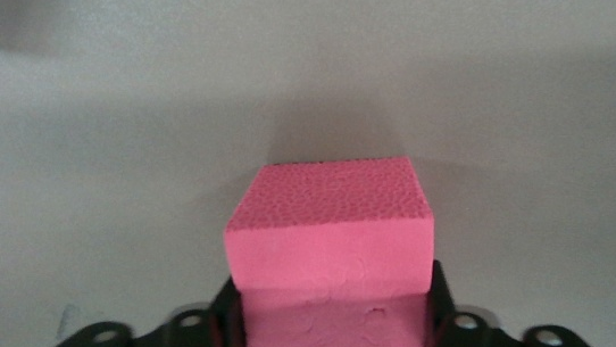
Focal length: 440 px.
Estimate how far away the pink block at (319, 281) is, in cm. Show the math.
Actual size ≈ 5.8 cm
Edges: (238, 286), (430, 275)
Size in pixels = √((430 - 238)² + (286 - 275)²) = 192 px
Depth = focal length × actual size / size in pixels = 440 × 5.8 / 192 = 13.3 cm
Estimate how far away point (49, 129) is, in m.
0.18
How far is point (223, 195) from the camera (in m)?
0.18
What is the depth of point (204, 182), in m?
0.18
